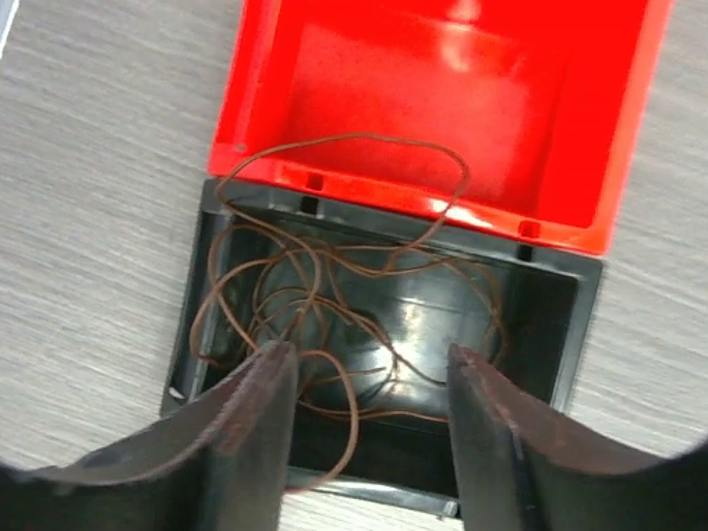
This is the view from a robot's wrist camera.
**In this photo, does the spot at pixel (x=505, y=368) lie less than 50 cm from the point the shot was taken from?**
Yes.

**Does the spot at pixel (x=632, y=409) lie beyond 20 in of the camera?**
No.

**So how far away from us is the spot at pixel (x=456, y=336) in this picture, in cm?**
Its depth is about 29.5 cm.

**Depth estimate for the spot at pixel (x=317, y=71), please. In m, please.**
Maybe 0.293 m.

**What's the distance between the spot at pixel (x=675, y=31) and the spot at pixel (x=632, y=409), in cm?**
Around 21.0 cm, point to point.

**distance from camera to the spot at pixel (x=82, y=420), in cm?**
30.1 cm from the camera.

